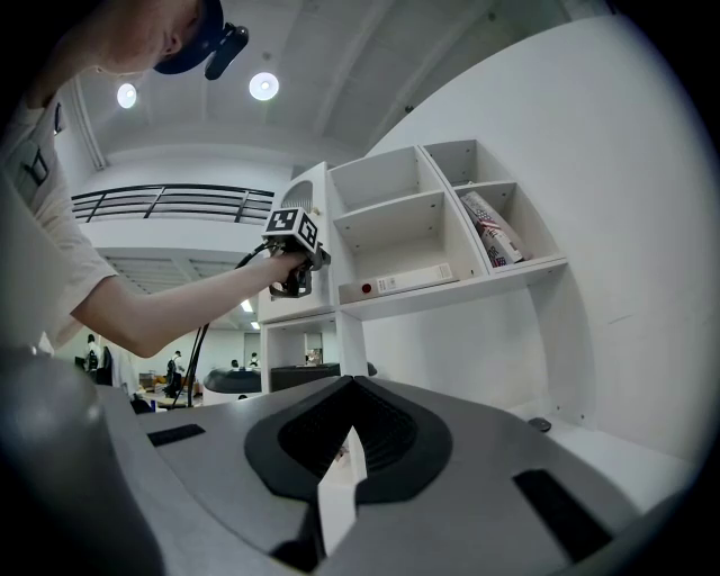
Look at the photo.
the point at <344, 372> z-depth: 39.9 centimetres.
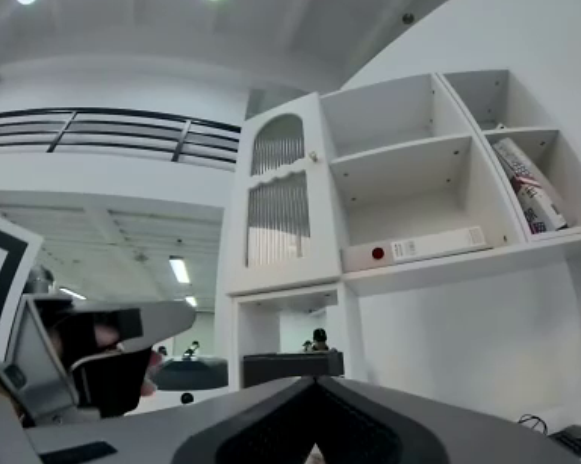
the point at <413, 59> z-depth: 126.4 centimetres.
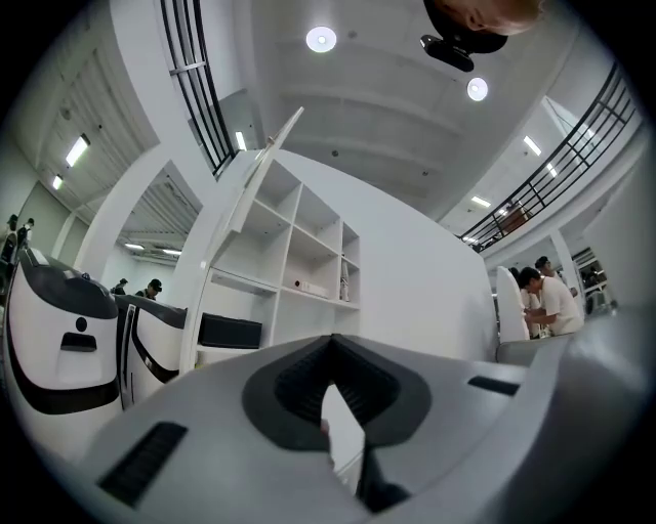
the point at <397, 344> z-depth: 105.5 centimetres.
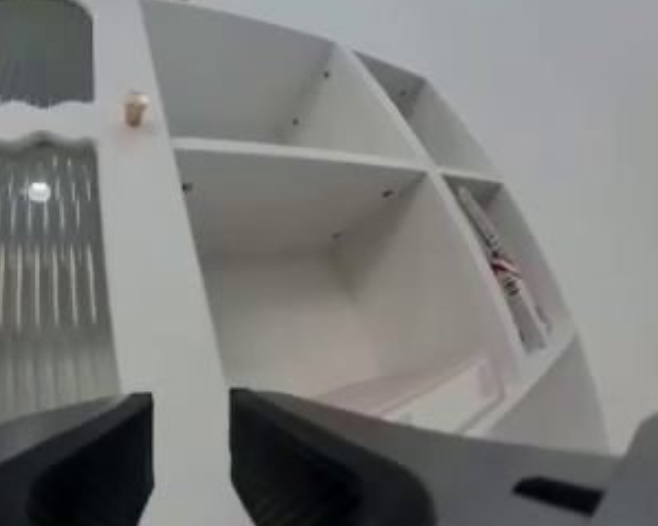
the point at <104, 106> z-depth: 20.4 centimetres.
